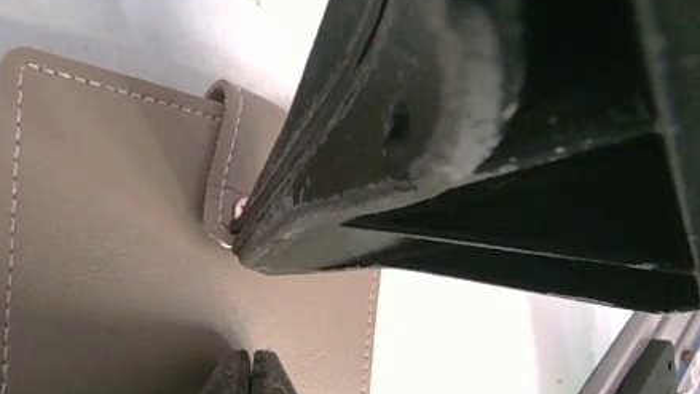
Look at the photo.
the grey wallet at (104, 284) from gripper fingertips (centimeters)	4
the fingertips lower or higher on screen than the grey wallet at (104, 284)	lower
